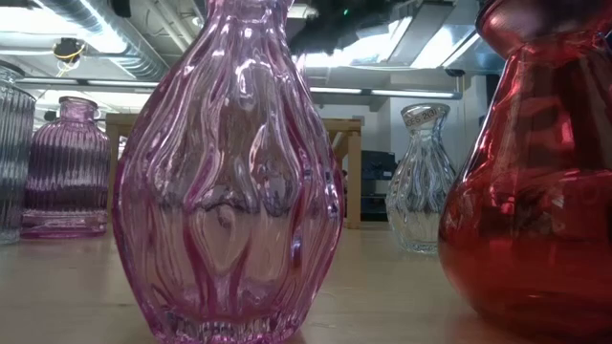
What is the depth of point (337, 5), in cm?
61.8
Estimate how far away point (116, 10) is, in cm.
49.1
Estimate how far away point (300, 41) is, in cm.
62.5
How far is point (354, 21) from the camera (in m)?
0.611
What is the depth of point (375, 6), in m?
0.610
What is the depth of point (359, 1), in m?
0.605
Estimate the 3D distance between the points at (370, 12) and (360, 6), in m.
0.026
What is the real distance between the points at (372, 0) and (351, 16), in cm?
4.9
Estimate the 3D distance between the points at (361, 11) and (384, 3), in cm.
4.5
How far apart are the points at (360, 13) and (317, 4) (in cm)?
10.8
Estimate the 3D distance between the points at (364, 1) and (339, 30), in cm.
6.9
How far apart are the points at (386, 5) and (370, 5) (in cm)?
3.1
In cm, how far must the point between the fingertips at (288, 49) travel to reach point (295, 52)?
1.6
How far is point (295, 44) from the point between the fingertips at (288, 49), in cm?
2.5
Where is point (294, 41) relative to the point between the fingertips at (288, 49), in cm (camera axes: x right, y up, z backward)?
1.3, 0.7, 2.1
